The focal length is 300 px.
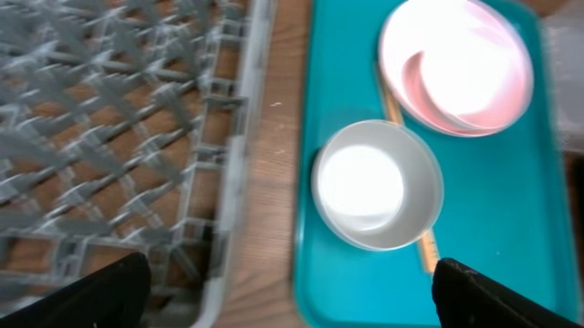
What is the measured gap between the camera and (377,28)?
36.4 centimetres

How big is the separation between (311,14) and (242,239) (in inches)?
10.81

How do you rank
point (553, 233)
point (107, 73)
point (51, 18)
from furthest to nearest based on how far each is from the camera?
1. point (553, 233)
2. point (107, 73)
3. point (51, 18)

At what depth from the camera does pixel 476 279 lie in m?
0.076

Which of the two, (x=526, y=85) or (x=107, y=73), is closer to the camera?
(x=107, y=73)

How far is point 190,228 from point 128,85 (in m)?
0.157

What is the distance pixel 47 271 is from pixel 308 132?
0.270 m

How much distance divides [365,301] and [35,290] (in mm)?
291

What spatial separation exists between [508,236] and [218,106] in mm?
347

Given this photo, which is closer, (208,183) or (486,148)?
(208,183)

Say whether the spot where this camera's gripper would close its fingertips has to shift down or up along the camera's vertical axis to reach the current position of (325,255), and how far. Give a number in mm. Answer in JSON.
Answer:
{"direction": "down", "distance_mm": 57}

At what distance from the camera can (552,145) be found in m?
0.351

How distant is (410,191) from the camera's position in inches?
12.09

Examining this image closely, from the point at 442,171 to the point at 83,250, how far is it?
36.3cm

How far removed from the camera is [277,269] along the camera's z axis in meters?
0.290

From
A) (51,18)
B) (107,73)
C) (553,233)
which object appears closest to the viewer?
(51,18)

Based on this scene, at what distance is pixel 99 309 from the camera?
71 mm

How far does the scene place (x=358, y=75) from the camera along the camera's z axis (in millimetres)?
347

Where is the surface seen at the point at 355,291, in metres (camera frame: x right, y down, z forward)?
(0.062, 0.125, 0.293)

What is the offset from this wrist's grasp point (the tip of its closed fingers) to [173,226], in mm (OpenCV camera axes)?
(-107, 22, 173)

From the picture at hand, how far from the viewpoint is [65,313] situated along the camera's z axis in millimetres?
61

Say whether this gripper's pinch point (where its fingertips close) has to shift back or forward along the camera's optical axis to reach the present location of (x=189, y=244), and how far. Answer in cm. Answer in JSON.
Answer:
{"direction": "forward", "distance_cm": 17.5}

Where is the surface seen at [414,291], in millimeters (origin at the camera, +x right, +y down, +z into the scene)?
(124, 129, 300)

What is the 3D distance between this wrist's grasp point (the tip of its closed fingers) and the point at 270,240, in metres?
0.205

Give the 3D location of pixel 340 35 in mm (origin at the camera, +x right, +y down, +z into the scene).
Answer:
(57, -156, 355)

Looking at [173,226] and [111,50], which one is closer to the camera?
[173,226]

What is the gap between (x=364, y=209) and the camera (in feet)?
1.017
